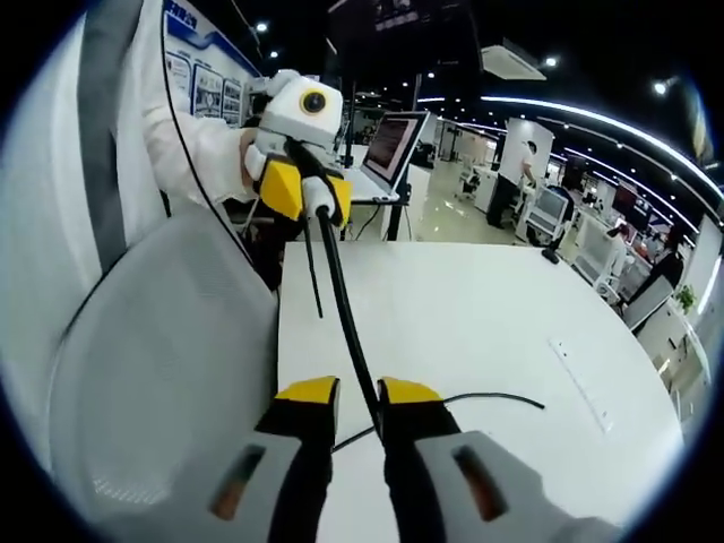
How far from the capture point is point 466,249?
755 mm

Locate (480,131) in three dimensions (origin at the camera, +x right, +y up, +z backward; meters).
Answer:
(2.790, 3.344, -4.417)

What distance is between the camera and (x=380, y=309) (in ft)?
1.537

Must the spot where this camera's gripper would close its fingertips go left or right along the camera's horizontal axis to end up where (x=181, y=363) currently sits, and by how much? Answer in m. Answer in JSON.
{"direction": "left", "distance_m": 0.195}

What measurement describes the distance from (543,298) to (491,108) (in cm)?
586.2

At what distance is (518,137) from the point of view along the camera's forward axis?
4.114 m

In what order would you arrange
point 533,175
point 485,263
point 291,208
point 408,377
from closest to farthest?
point 291,208 < point 408,377 < point 485,263 < point 533,175

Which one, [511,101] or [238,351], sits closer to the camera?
[238,351]

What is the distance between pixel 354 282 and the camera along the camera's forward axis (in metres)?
0.531

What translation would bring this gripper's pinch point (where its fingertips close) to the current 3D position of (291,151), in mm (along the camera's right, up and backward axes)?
(-63, 163, -48)

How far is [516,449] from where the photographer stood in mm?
227

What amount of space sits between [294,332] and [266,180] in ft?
0.989

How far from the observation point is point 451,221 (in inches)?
125.07

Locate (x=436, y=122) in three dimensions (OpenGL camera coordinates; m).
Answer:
(1.809, 3.686, -4.808)

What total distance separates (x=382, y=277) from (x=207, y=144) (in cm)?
45.1

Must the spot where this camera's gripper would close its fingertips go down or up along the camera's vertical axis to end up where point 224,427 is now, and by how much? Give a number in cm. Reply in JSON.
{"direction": "down", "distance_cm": 11.6}

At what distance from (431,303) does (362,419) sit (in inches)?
11.69

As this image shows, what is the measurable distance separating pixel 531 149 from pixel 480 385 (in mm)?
3852

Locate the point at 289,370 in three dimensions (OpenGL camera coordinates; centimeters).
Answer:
(-11.1, -14.8, -32.9)

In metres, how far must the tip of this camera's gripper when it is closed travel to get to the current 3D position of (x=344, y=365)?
0.243

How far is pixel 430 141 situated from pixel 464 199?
1.983m

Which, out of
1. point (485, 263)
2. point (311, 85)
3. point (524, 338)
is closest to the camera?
point (311, 85)

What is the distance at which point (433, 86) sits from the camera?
4.169 m

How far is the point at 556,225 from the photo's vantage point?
2.009m

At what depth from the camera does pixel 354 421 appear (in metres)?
0.276

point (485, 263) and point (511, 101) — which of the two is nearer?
point (485, 263)

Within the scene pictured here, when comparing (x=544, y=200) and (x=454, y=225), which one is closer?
(x=544, y=200)
